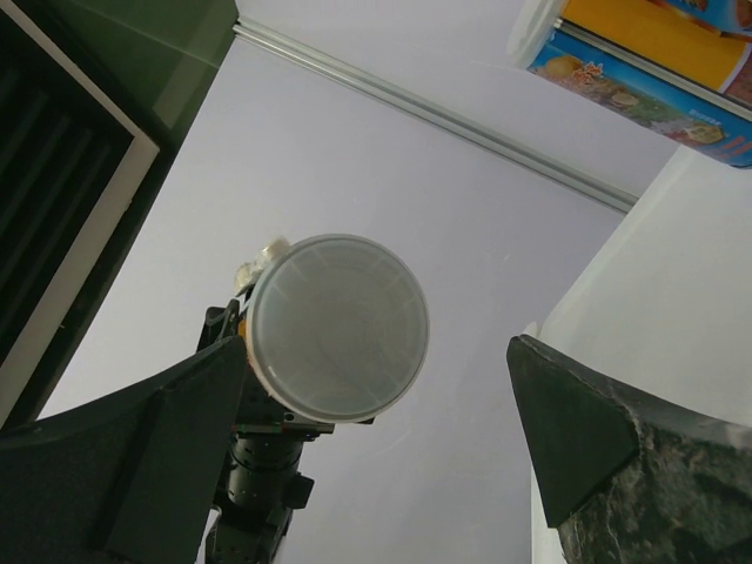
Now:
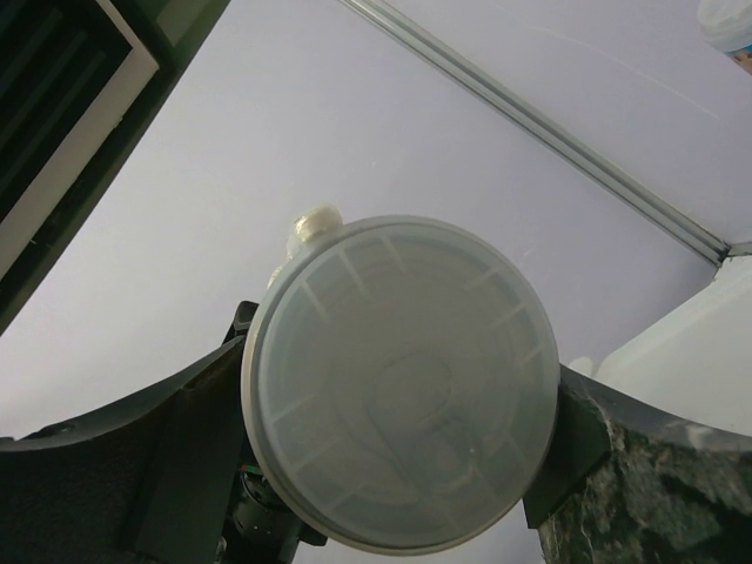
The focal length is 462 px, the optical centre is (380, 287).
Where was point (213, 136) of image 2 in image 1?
[211, 199]
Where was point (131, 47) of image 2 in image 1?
[133, 136]
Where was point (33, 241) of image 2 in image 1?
[62, 326]
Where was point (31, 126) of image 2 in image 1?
[51, 220]
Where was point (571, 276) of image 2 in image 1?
[551, 273]
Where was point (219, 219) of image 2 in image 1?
[224, 270]
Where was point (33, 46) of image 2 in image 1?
[48, 150]
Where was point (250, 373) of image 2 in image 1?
moved
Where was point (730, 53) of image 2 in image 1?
[526, 72]
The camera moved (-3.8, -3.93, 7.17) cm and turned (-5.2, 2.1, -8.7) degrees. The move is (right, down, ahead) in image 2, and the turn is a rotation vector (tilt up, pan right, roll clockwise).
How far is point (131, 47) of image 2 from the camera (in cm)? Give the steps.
Match in image 1: (133, 136)
Lens distortion: small
Without the rotation = (133, 136) rotated by (5.2, -2.1, 8.7) degrees = (131, 45)
Disparity in y = 45 - 47 = -2 px, too small to triangulate
Depth: about 188.8 cm
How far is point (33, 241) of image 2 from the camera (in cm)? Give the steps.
Match in image 1: (62, 326)
Lens distortion: small
Without the rotation = (62, 326) rotated by (5.2, -2.1, 8.7) degrees = (37, 233)
Disparity in y = 233 - 241 = -8 px, too small to triangulate
Depth: about 198.9 cm
